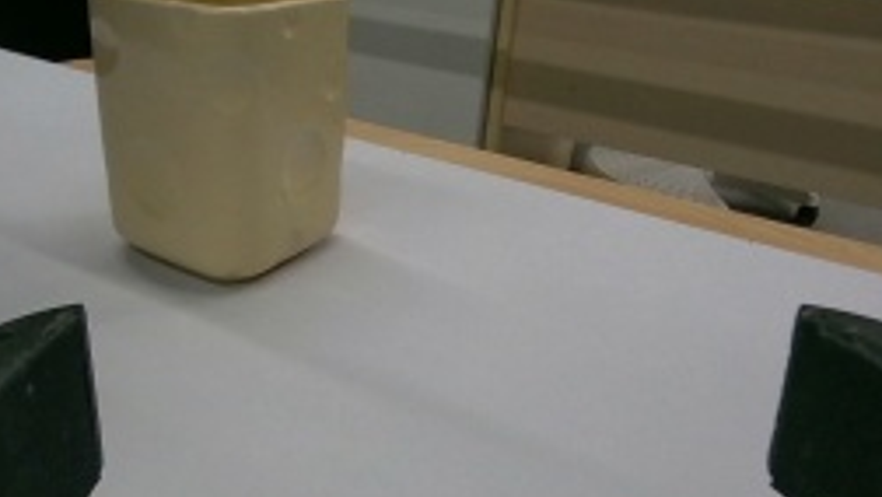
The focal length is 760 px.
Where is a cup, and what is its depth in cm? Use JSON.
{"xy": [222, 117], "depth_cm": 27.3}
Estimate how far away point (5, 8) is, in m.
1.137
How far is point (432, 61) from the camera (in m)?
1.548
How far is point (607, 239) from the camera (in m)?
0.373
